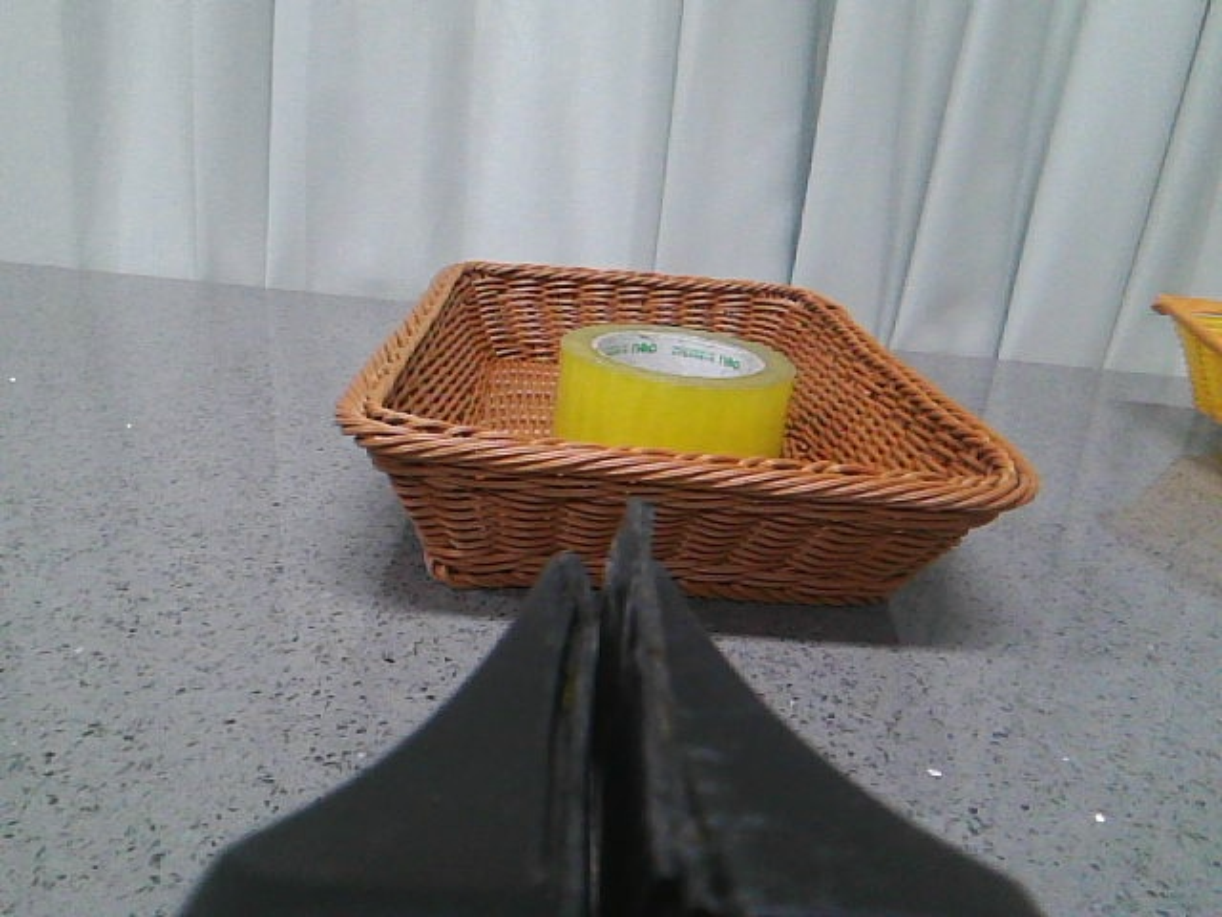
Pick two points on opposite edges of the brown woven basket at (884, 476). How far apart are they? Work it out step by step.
Physical size ≈ 23.9 cm
Opposite edges: (338, 417), (1017, 451)
Size in the image = √((1017 − 338)² + (451 − 417)²) = 680 px
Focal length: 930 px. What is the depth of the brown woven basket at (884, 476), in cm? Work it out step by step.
Depth = focal length × physical size ÷ size in the image = 930 × 23.9 ÷ 680 = 32.7 cm
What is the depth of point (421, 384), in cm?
40.5
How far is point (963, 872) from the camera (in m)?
0.060
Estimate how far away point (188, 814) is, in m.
0.224
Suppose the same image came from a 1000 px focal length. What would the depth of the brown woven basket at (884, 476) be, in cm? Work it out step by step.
Depth = focal length × physical size ÷ size in the image = 1000 × 23.9 ÷ 680 = 35.1 cm
